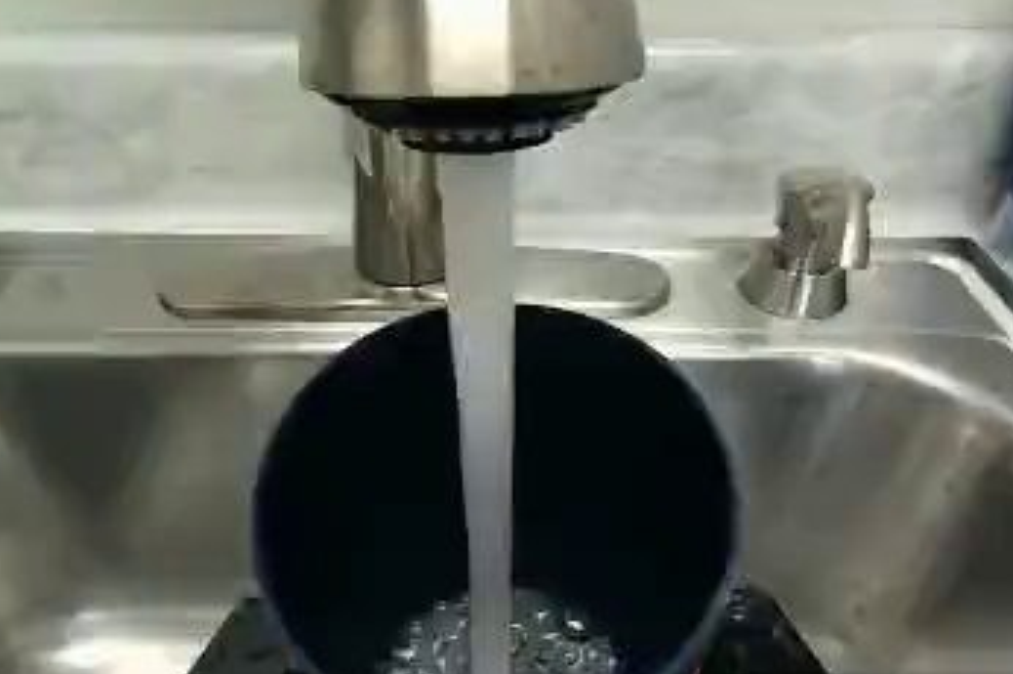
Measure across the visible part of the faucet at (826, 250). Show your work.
True size ≈ 4.4 cm
Opposite edges: (775, 229), (865, 266)
Apparent size = √((865 - 775)² + (266 - 229)²) = 97 px
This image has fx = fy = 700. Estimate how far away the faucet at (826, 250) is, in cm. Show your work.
Distance = focal length × true size / apparent size = 700 × 4.4 / 97 = 31.8 cm
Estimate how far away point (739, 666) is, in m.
0.127
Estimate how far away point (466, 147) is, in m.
0.103
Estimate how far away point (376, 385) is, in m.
0.141
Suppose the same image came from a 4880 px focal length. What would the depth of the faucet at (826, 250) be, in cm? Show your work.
Distance = focal length × true size / apparent size = 4880 × 4.4 / 97 = 221.4 cm
